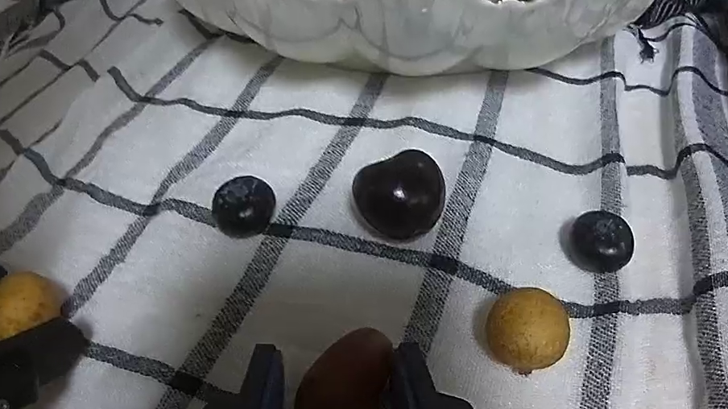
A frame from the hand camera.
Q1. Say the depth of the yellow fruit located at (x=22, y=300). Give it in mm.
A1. About 129 millimetres

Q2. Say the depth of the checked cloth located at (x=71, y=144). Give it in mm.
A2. About 204 millimetres

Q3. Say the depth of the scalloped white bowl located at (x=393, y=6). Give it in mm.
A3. About 144 millimetres

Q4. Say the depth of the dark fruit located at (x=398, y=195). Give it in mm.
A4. About 147 millimetres

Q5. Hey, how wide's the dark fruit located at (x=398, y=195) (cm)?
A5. About 2.8 centimetres

